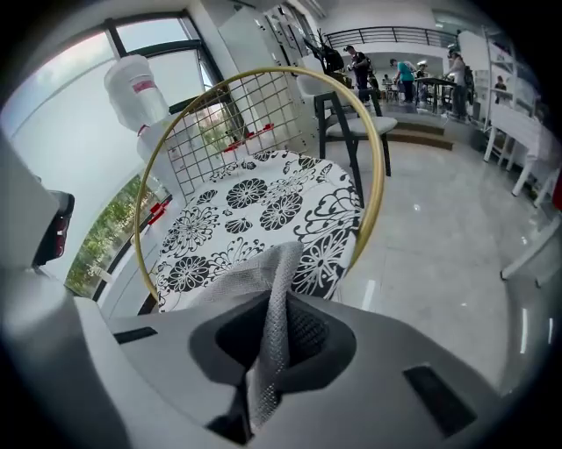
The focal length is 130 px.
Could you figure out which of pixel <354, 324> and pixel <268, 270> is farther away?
Pixel <268, 270>
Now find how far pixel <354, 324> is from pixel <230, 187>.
35.1 cm
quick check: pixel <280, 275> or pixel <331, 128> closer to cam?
Pixel <280, 275>
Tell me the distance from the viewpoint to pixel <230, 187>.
32.4 cm
